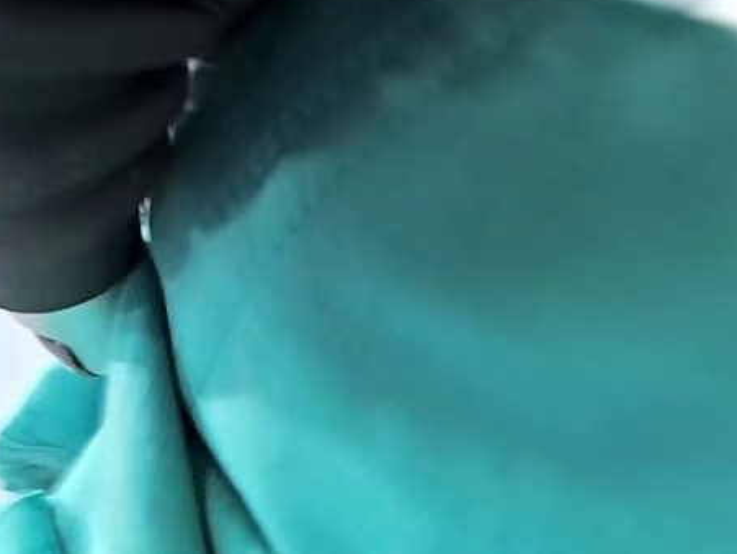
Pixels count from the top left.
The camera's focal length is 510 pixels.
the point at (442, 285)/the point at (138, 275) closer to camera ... point at (442, 285)
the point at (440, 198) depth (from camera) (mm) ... 57
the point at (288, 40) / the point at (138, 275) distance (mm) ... 40
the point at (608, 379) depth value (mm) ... 49
